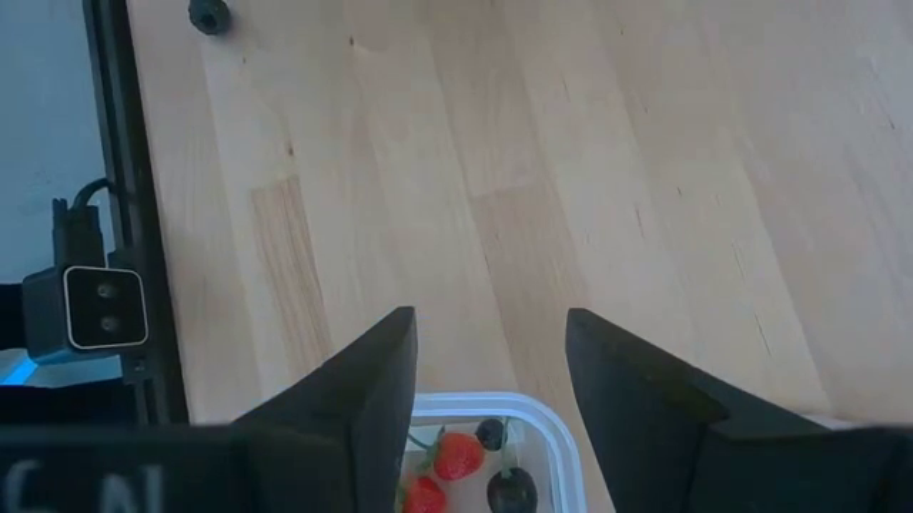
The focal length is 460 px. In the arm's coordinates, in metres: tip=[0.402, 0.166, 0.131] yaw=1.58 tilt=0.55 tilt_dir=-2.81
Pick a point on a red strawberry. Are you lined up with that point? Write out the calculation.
Red strawberry: at (461, 451)
Spot straight below the gripper: (528, 333)
Offset right in the picture ≈ -0.034 m
Offset up in the picture ≈ -0.058 m
Picture right, in the arm's axes = (cos(yaw), sin(yaw)) = (cos(1.58), sin(1.58)) = (-0.009, 1.000)
Picture up, in the arm's axes = (-sin(yaw), cos(yaw)) = (-1.000, -0.009)
Move = offset right × picture right + offset up × picture up = -0.034 × (-0.009, 1.000) + (-0.058) × (-1.000, -0.009) = (0.058, -0.033) m
Goal = tip + move = (0.402, 0.166) + (0.058, -0.033) = (0.460, 0.133) m
Length of the move = √(0.058² + (-0.033)²) = 0.067 m
Lined up (within 0.02 m)? 0.067 ≥ 0.02, so no
